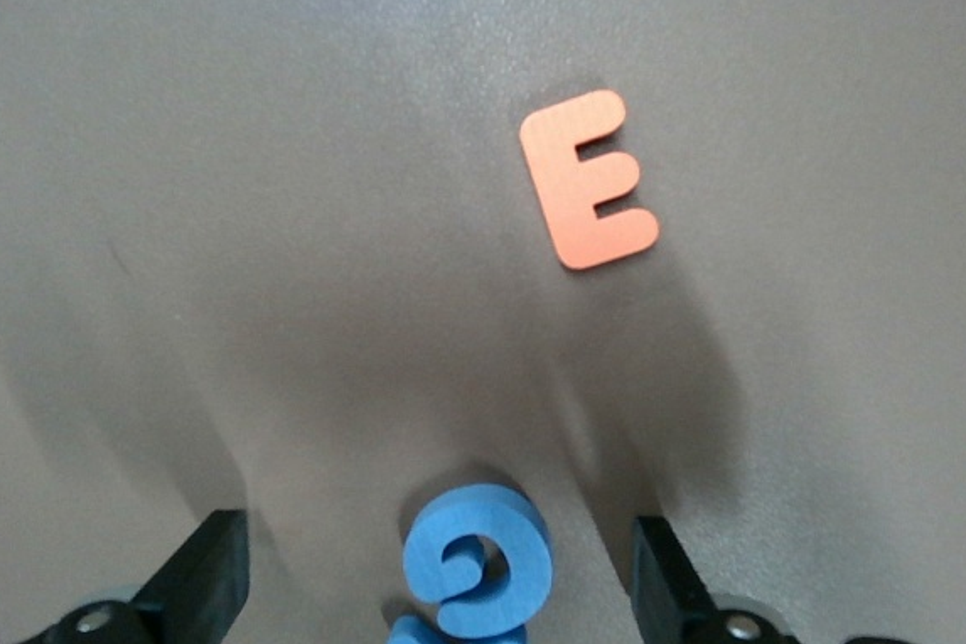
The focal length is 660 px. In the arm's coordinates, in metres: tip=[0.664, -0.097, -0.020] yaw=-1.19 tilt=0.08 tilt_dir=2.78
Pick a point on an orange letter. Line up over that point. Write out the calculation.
Orange letter: at (572, 184)
Spot straight below the gripper: (441, 547)
Gap right in the image ~ 0.030 m
Gap up in the image ~ 0.089 m
Image right, in the arm's axes = (cos(yaw), sin(yaw)) = (cos(-1.19), sin(-1.19)) = (0.372, -0.928)
Image up, in the arm's axes = (-sin(yaw), cos(yaw)) = (0.928, 0.372)
Move = gap right * image right + gap up * image up = 0.030 * (0.372, -0.928) + 0.089 * (0.928, 0.372) = (0.094, 0.005) m
Target = tip + move = (0.664, -0.097) + (0.094, 0.005) = (0.758, -0.092) m
Distance to move = sqrt(0.094**2 + 0.005**2) = 0.094 m
Lined up before the move (within 0.02 m)? 0.094 >= 0.02, so no
